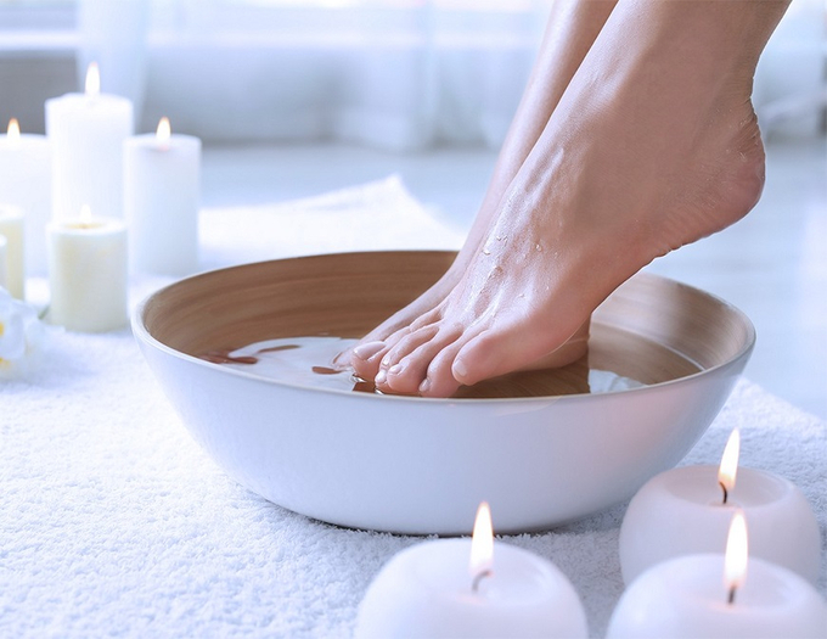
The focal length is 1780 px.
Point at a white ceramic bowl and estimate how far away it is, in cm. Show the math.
Location: (434, 432)
Edge pixels: (152, 369), (712, 418)
Size in pixels = sqrt((712 - 152)**2 + (418 - 369)**2) = 562 px
True size ~ 31.5 cm
Depth = focal length * true size / size in pixels = 1780 * 31.5 / 562 = 99.8 cm
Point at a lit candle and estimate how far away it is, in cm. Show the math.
Location: (719, 598)
Edge pixels: (617, 605), (819, 595)
Size in pixels = sqrt((819 - 617)**2 + (605 - 595)**2) = 202 px
True size ~ 9.5 cm
Depth = focal length * true size / size in pixels = 1780 * 9.5 / 202 = 83.7 cm
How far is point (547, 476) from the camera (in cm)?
98.0
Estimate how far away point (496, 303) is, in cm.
112.8
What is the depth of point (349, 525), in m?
1.03
